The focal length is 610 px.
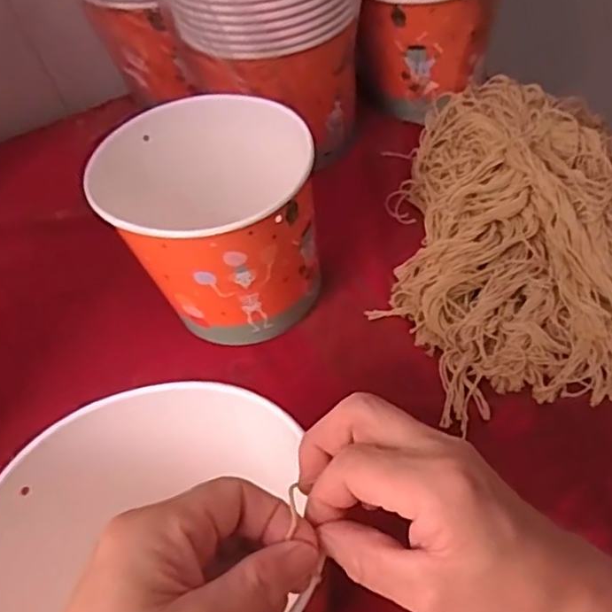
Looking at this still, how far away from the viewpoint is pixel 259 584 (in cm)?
22.4

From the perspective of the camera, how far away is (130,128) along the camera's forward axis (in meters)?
0.546

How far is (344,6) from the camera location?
1.943 feet

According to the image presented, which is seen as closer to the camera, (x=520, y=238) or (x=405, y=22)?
(x=520, y=238)

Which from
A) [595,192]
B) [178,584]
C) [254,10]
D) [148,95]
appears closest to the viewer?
[178,584]

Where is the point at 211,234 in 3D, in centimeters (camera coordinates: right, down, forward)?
(-5.9, -4.5, 43.9)

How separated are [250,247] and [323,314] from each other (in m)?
0.122

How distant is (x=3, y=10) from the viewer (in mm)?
780

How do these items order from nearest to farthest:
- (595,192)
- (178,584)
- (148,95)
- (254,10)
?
(178,584)
(595,192)
(254,10)
(148,95)

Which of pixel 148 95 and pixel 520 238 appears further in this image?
pixel 148 95

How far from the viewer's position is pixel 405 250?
0.585 m

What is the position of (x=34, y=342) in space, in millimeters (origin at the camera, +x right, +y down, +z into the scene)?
(-236, 37, 601)

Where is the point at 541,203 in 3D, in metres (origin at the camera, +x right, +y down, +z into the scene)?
(0.196, -0.084, 0.498)

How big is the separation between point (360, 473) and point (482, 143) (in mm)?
403

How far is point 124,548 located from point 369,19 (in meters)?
0.598

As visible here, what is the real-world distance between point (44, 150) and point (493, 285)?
54.4 centimetres

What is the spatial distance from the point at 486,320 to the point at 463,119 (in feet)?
0.703

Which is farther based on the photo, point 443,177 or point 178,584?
point 443,177

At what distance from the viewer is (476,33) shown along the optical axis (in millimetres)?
650

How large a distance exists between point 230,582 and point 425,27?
22.85 inches

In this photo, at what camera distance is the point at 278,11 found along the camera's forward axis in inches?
22.08

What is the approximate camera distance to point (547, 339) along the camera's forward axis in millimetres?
453

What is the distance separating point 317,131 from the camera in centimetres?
64.2
